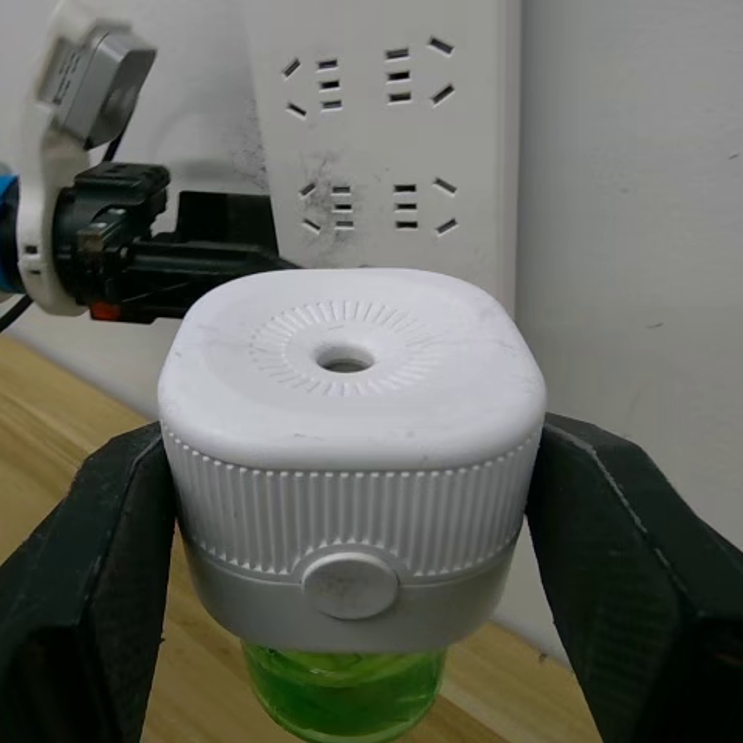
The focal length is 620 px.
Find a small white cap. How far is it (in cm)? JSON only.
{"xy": [350, 414], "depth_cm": 7.5}
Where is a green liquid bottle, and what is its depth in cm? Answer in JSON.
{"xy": [322, 697], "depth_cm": 9.9}
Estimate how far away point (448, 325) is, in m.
0.099
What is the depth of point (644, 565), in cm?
6.3
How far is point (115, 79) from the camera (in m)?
0.198
